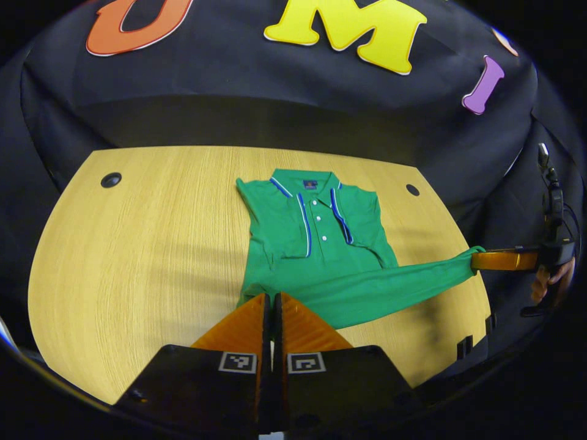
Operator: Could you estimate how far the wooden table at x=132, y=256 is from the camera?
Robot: The distance from the camera to the wooden table at x=132, y=256 is 25.1 centimeters.
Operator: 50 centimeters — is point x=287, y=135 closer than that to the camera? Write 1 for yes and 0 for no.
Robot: 1
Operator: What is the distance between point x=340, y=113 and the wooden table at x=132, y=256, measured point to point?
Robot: Point x=340, y=113 and the wooden table at x=132, y=256 are 54.7 centimeters apart.
